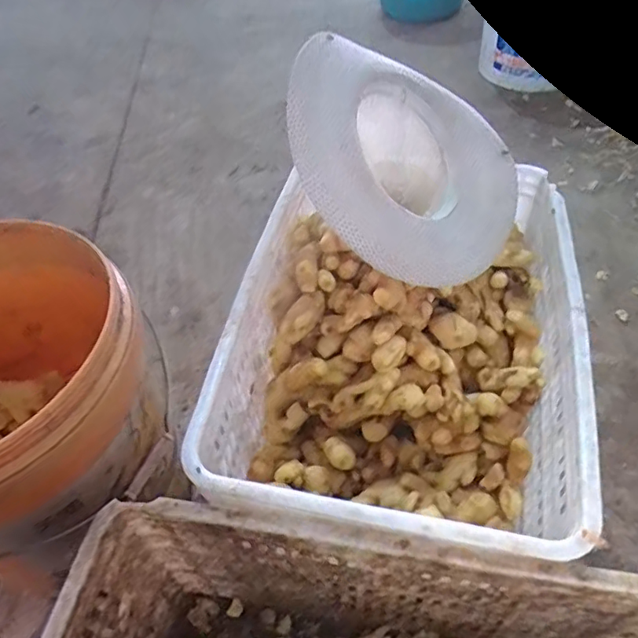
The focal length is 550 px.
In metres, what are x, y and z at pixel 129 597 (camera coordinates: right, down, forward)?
(-0.181, 0.266, 0.526)

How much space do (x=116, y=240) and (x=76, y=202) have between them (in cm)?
23.2

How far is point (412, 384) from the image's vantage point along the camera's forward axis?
2.119 feet

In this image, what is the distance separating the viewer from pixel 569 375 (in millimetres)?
548

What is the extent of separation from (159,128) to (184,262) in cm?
54.7

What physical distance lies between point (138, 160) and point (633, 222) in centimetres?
112.0

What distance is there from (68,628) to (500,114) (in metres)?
1.37

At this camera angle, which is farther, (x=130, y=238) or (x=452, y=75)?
(x=452, y=75)

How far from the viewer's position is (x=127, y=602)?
0.52 m

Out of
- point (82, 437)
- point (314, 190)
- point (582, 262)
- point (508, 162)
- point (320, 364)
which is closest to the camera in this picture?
point (82, 437)

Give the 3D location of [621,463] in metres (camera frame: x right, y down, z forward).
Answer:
(0.421, 0.201, 0.765)

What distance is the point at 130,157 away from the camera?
4.428 feet

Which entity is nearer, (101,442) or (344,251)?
(101,442)

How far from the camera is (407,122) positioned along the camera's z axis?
736 mm

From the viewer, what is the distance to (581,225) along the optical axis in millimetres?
1096

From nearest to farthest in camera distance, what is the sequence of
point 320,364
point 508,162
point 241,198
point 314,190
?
point 314,190 → point 320,364 → point 508,162 → point 241,198

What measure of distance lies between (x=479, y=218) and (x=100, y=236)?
794 millimetres

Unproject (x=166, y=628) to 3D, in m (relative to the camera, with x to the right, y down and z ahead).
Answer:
(-0.172, 0.349, 0.620)

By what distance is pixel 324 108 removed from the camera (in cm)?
58.8

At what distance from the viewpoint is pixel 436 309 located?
0.72 meters

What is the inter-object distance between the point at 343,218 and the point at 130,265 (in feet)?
2.14

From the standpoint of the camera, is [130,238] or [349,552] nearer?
[349,552]

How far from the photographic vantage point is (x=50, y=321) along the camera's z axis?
702 millimetres
